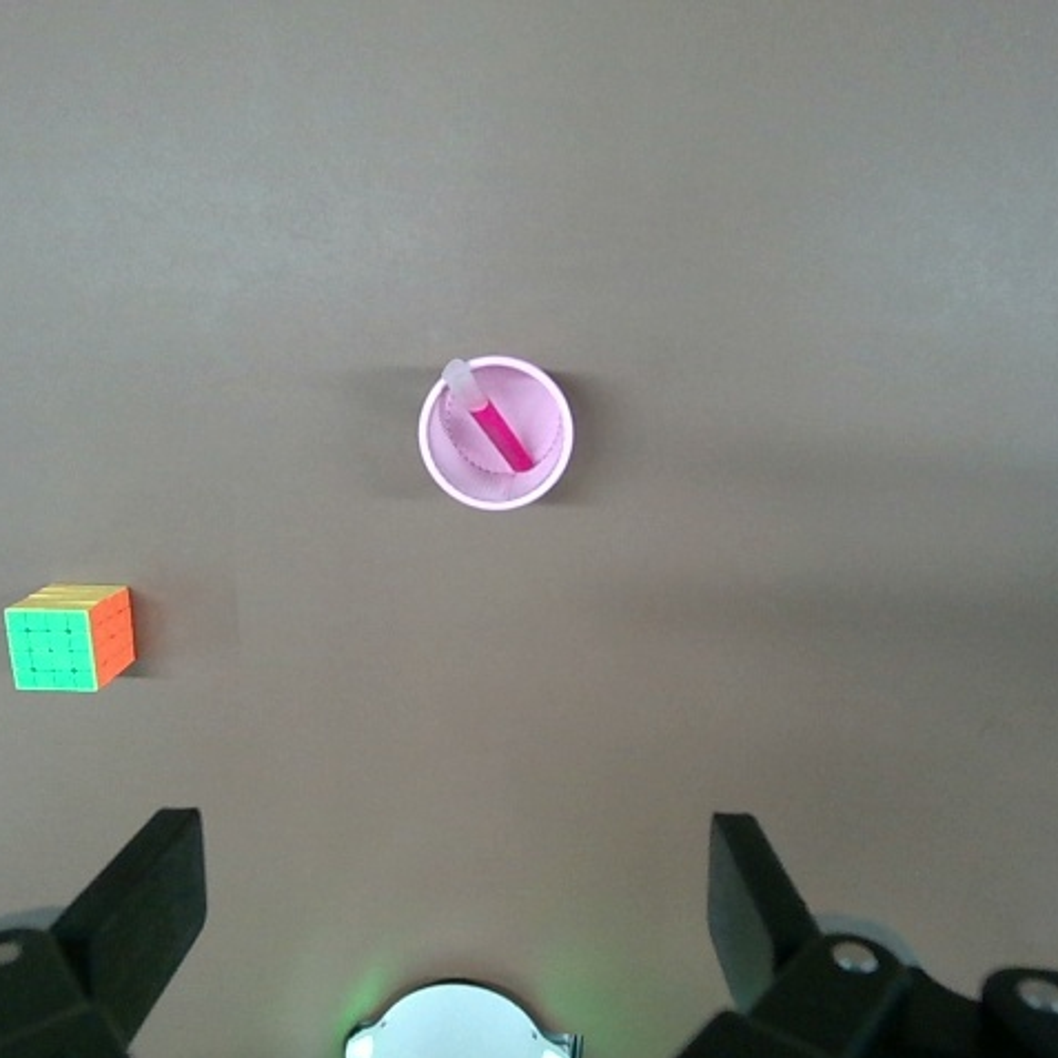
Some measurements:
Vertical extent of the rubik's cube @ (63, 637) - 57 mm
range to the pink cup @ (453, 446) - 595 mm
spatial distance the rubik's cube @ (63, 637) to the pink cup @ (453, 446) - 301 mm
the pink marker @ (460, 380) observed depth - 493 mm
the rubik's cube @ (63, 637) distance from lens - 592 mm
